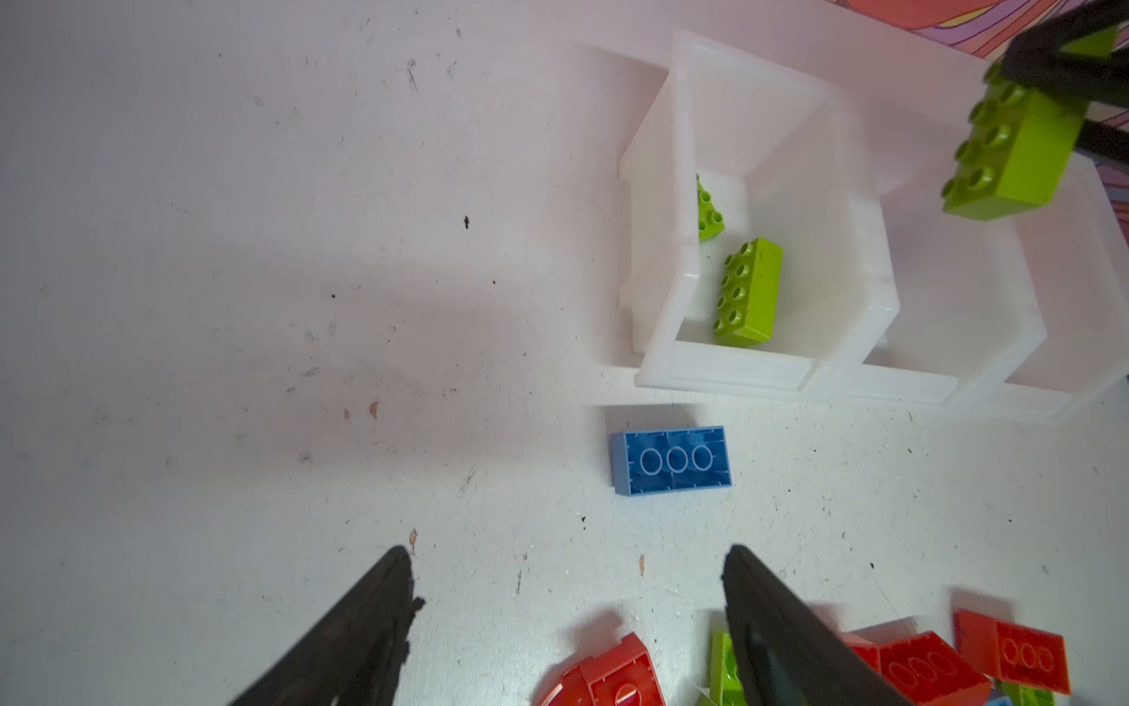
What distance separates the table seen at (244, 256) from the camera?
Maybe 20.3 cm.
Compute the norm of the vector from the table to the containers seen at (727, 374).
26.3 cm
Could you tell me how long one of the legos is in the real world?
I'd say 7.0 cm.
